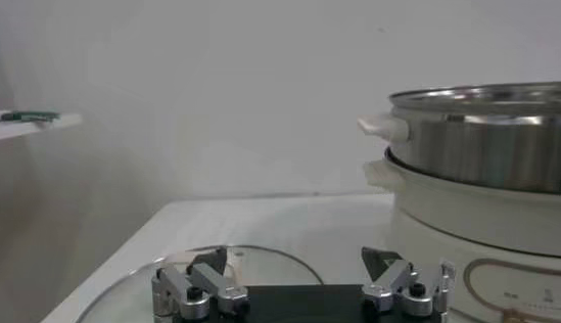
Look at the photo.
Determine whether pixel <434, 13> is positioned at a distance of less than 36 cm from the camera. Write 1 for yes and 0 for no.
0

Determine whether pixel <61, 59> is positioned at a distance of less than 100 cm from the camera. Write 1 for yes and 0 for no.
1

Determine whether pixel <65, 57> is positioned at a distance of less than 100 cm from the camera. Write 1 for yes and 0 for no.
1

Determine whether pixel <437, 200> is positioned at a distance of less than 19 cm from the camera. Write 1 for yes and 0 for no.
0

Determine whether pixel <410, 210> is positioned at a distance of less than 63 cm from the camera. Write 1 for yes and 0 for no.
1

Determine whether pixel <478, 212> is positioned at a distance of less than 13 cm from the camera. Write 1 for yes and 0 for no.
0

